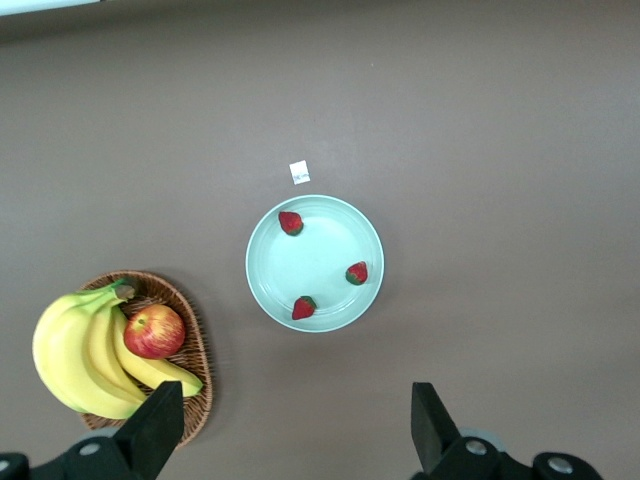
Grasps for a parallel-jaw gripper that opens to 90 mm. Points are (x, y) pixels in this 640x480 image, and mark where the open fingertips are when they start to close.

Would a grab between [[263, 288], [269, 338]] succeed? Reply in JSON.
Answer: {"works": false, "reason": "finger_hits_object"}

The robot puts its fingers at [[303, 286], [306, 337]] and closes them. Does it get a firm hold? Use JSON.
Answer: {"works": true}

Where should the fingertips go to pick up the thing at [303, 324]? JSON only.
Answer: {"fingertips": [[339, 269], [387, 280]]}

